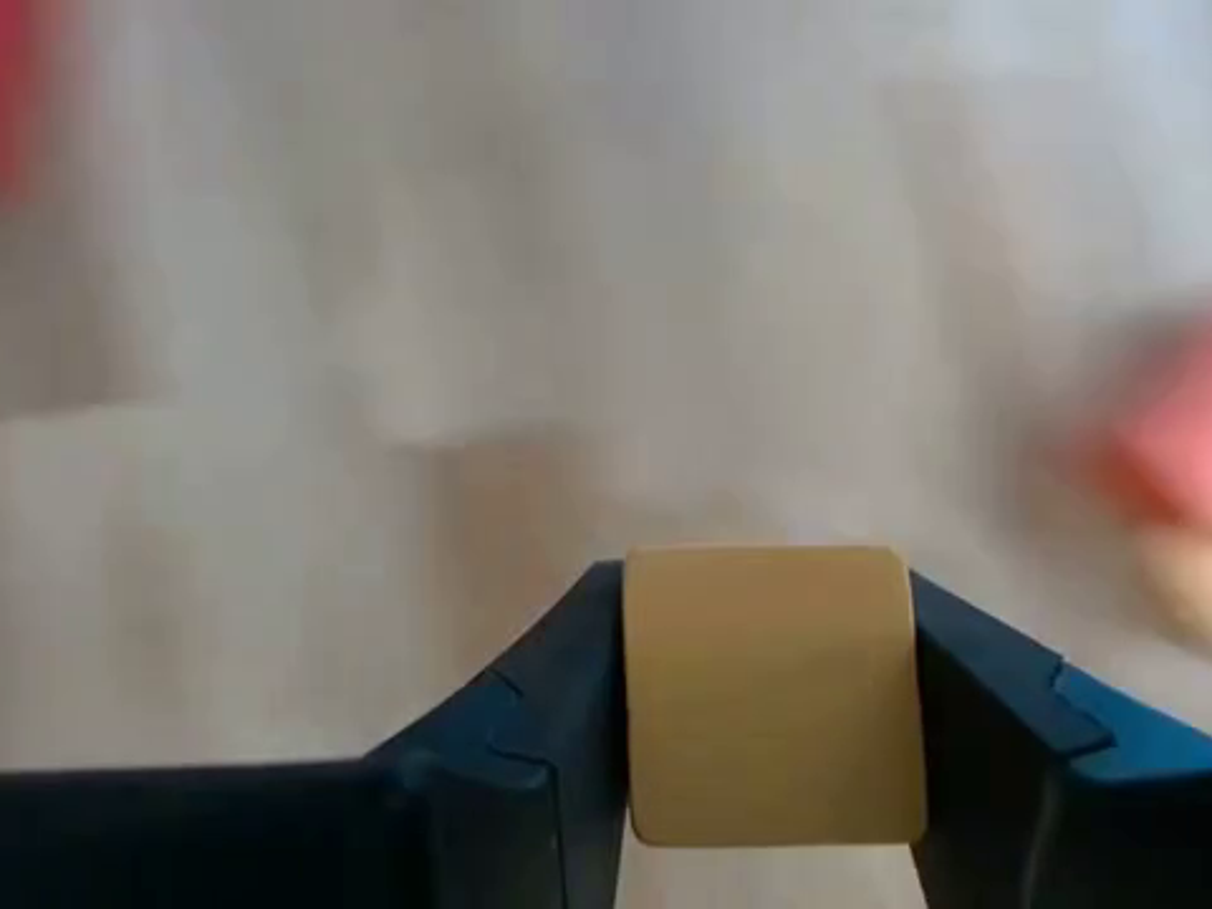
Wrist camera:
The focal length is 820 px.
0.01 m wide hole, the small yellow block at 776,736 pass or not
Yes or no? no
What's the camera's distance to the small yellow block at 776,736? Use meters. 0.081 m
